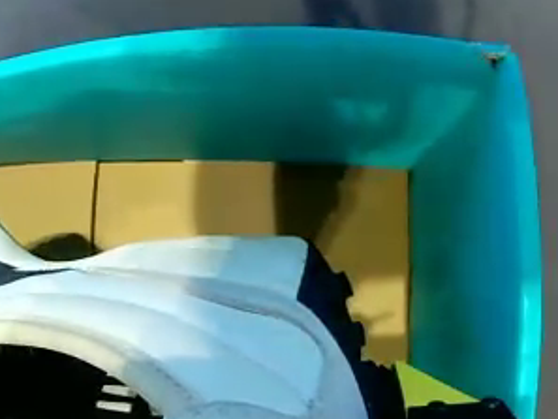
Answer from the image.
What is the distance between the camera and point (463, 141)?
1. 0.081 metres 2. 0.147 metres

2

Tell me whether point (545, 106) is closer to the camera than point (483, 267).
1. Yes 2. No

2

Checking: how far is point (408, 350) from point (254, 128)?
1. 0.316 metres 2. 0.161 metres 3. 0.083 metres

2

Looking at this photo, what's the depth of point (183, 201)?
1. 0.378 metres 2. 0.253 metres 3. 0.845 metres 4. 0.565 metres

2

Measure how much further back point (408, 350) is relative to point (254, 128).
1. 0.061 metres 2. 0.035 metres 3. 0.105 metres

2

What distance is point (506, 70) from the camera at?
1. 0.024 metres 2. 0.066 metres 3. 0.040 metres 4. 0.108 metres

4

